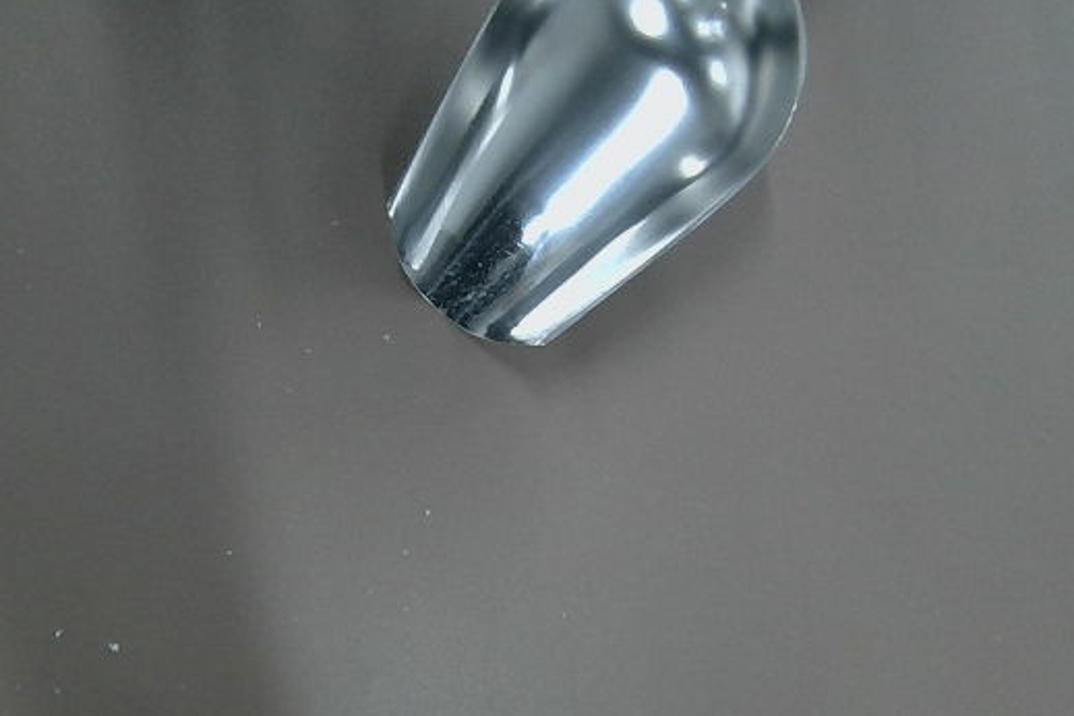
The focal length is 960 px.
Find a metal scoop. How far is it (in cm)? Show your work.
Pixel: (605, 145)
Endpoints: (472, 42), (719, 206)
Span in pixels = sqrt((719 - 472)^2 + (206 - 42)^2) = 296 px
True span: about 9.5 cm
Depth = focal length * true span / span in pixels = 960 * 9.5 / 296 = 30.8 cm
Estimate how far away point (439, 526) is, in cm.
34.1
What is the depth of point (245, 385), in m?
0.33
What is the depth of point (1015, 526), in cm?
35.7
